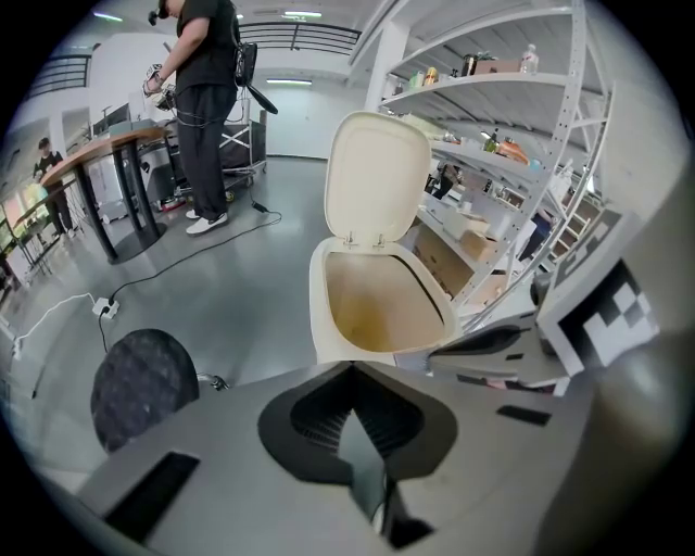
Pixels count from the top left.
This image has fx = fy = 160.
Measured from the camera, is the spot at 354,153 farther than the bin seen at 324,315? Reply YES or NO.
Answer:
YES
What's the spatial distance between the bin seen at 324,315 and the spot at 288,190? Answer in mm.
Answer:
2003 millimetres
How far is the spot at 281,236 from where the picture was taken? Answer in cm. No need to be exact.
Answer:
101 centimetres
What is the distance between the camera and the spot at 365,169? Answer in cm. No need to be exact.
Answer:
25 centimetres
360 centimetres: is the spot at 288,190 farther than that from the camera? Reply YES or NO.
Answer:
NO
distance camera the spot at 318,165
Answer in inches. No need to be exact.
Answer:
137 inches
